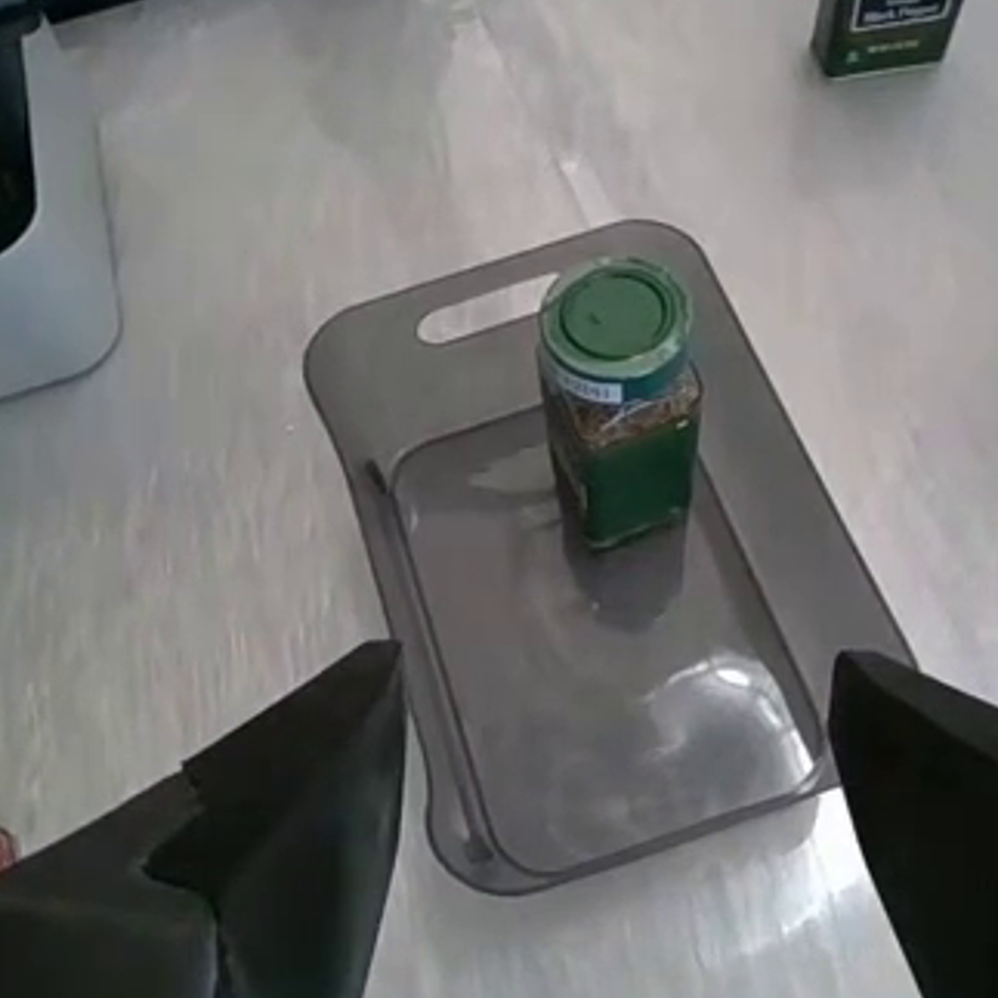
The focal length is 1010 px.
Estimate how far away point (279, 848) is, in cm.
6.8
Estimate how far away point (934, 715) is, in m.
0.086
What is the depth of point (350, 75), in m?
0.520
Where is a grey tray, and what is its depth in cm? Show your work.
Pixel: (613, 675)
Edges: (507, 257), (698, 831)
Apparent span = √((698 − 507)² + (831 − 257)²) = 605 px
True span ≈ 20.5 cm
Distance = focal length × true span ÷ apparent span = 1010 × 20.5 ÷ 605 = 34.2 cm
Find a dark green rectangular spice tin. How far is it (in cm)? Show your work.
Pixel: (879, 16)
Edges: (820, 15), (956, 15)
Apparent span = 956 − 820 = 136 px
True span ≈ 6.3 cm
Distance = focal length × true span ÷ apparent span = 1010 × 6.3 ÷ 136 = 46.8 cm
